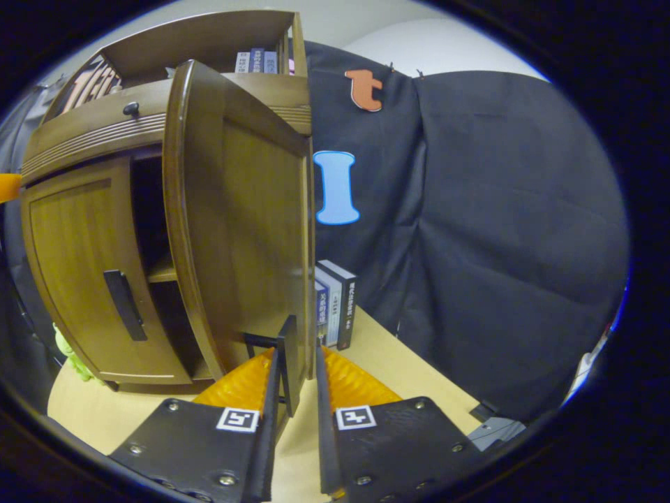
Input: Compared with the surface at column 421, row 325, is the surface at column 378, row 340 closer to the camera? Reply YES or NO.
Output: YES
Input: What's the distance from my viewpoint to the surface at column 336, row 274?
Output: Looking through the camera, the surface at column 336, row 274 is about 60.9 cm away.
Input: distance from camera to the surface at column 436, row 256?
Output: Judging by eye, the surface at column 436, row 256 is 97.1 cm from the camera.
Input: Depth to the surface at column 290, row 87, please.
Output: The camera's distance to the surface at column 290, row 87 comes out to 29.0 cm.
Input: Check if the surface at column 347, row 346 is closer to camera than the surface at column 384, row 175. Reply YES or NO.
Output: YES
